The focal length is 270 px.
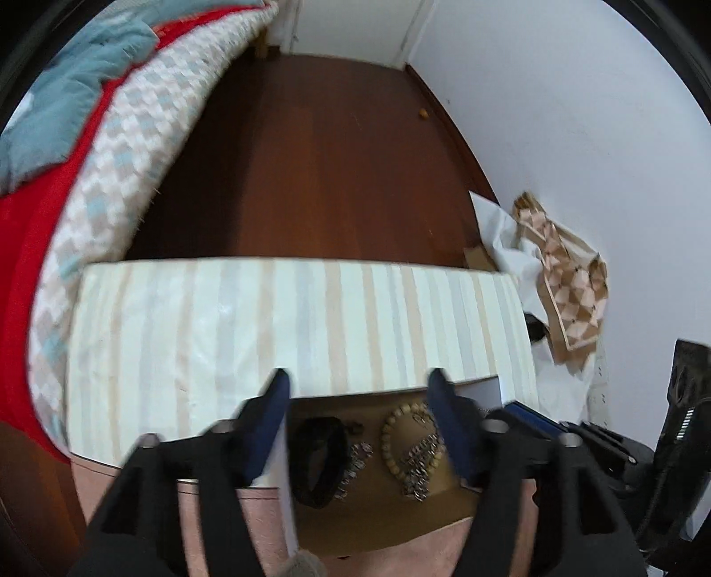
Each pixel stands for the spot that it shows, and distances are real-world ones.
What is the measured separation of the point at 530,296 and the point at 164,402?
0.846m

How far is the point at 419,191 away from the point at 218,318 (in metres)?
0.978

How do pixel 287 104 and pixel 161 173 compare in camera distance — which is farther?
pixel 287 104

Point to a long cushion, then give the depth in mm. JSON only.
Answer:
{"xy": [266, 319], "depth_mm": 241}

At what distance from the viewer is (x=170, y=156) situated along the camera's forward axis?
12.73 inches

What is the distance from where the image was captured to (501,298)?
1.070 ft

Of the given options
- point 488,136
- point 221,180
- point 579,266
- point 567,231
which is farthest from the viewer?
point 488,136

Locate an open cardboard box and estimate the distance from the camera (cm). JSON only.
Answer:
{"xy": [391, 501], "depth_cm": 20.6}

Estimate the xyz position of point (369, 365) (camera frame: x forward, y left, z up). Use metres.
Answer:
(0.252, -0.011, -0.060)

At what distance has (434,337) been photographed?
11.00 inches

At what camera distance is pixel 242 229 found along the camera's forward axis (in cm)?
75.2

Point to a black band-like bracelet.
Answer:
(320, 461)

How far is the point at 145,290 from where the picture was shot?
0.214 meters

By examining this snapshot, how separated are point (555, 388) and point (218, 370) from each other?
82.8cm

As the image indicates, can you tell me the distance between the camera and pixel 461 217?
1018mm

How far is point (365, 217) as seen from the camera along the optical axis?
0.884 metres

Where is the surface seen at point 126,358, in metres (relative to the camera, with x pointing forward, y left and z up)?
(0.187, 0.221, -0.055)

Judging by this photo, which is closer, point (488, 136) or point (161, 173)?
point (161, 173)

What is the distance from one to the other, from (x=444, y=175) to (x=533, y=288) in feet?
2.219

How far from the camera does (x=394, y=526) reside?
6.41 inches
